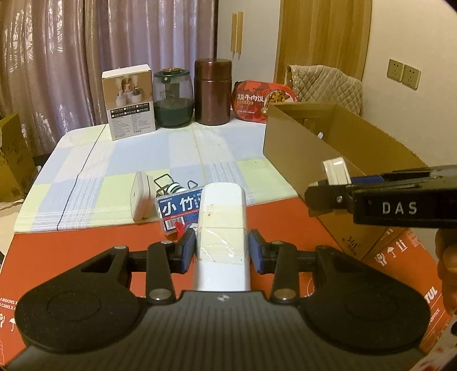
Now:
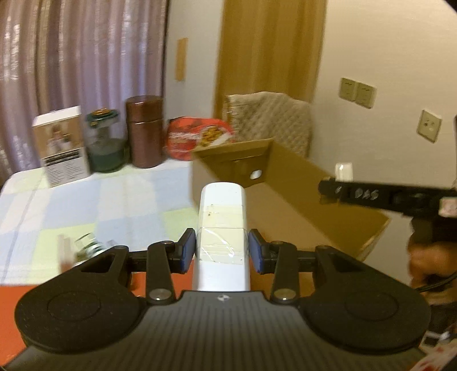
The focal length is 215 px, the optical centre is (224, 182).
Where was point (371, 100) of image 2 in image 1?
[416, 82]
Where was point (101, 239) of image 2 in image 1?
[178, 181]
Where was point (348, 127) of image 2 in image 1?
[395, 106]
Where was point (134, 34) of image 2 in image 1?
[185, 8]
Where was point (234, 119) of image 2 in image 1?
[295, 87]
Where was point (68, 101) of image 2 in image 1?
hidden
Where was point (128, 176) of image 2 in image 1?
[197, 131]
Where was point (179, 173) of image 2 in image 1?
[248, 130]
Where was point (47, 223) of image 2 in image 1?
[113, 170]
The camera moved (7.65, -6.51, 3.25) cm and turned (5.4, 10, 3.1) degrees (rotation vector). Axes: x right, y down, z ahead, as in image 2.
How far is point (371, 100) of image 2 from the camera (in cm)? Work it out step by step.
In image 1: (416, 82)
Lens distortion: too large to triangulate
Depth by eye ≈ 63.7 cm
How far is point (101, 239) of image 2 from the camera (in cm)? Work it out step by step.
In image 1: (178, 181)
Lens distortion: too large to triangulate
Depth by eye ≈ 35.3 cm
